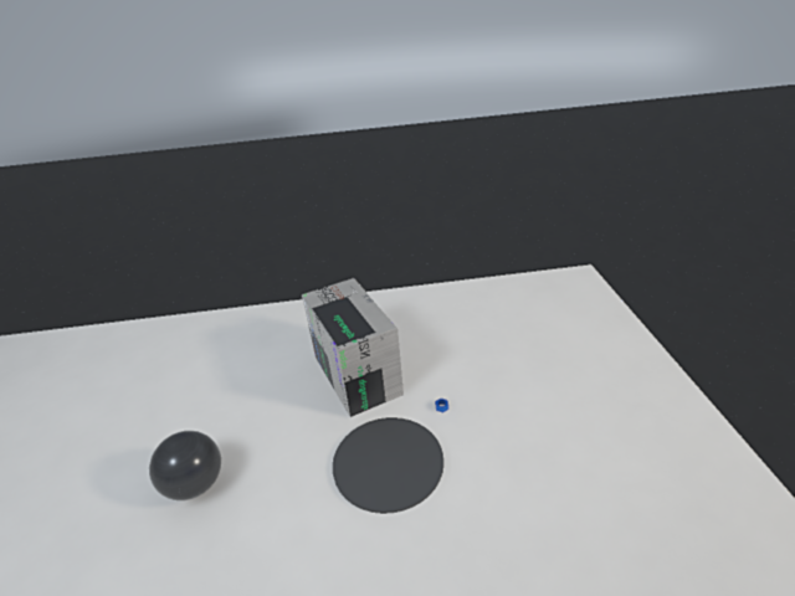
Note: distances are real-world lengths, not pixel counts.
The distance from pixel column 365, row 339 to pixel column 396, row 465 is 0.113 metres.
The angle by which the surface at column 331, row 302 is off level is 0°.
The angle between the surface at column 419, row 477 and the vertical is 90°.
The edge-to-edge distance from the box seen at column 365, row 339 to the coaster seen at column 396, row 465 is 0.016 metres.
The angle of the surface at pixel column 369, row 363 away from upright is 0°.
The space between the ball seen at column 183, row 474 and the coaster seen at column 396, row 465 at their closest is 0.094 metres.
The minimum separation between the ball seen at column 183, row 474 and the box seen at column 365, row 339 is 0.120 metres.
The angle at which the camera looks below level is 34°.
